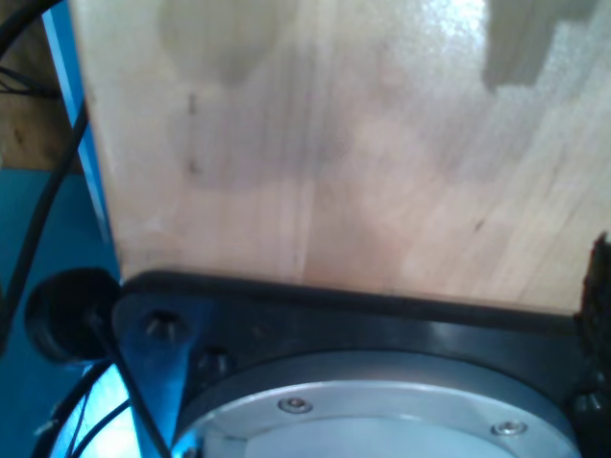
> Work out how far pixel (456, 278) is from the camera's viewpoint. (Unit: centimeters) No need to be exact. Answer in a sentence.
Relative to the camera, pixel (456, 278) sits at a depth of 13 cm.
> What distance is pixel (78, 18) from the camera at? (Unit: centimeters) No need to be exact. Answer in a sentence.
Pixel (78, 18) has a depth from the camera of 10 cm.
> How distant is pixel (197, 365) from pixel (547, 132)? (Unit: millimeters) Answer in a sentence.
As the crow flies, pixel (547, 132) to pixel (197, 365) is 100 mm.
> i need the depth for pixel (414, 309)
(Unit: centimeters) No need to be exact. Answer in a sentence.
The camera sees pixel (414, 309) at a depth of 14 cm.
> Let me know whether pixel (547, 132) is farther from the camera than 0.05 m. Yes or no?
Yes
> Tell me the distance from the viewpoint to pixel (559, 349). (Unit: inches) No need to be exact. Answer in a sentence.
The camera is separated from pixel (559, 349) by 5 in.
